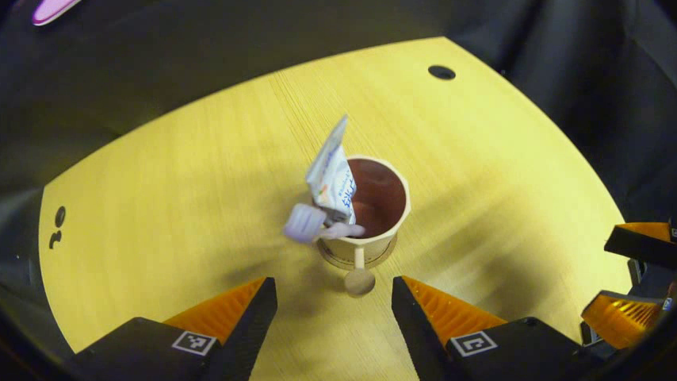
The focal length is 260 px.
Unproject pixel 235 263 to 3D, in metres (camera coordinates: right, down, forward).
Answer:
(-0.120, 0.099, 0.272)

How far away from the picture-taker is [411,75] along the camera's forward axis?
41.0cm

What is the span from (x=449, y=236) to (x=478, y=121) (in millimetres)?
232

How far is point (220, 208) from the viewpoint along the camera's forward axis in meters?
0.308

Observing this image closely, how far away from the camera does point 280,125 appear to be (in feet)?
1.181

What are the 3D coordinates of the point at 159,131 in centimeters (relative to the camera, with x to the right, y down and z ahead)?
(-32.6, -11.5, 36.7)

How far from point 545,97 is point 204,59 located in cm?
72.9

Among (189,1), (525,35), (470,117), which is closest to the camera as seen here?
(189,1)

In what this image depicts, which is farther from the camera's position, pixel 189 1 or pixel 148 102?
pixel 148 102

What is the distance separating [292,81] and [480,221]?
391 mm

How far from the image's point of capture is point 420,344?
9.1 cm

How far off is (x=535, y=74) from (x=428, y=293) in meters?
0.691

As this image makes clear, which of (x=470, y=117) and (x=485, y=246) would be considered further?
(x=470, y=117)

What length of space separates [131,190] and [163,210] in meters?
0.093

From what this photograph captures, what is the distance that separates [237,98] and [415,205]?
0.350 meters

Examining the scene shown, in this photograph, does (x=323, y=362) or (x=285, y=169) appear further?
(x=285, y=169)

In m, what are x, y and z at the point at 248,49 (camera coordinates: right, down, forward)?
(-0.144, -0.251, 0.327)

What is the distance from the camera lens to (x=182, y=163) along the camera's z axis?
336mm

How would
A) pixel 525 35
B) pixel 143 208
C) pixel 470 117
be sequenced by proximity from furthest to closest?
pixel 525 35
pixel 470 117
pixel 143 208

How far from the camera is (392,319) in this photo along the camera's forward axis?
0.238m

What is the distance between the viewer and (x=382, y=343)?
0.225m

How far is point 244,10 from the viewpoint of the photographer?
24.6 centimetres

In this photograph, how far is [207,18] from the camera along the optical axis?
0.230 meters
